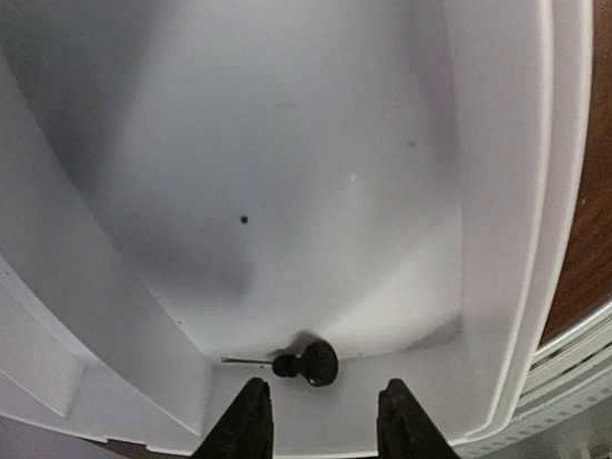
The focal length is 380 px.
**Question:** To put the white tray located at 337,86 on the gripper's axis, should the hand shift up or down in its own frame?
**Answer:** Up.

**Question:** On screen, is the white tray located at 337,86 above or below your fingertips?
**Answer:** Above.

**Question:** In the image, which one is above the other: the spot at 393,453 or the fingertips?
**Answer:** The fingertips.

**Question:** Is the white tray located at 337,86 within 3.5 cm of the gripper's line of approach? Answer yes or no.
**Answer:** No.

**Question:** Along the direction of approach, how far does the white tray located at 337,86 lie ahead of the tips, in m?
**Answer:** 0.014 m.

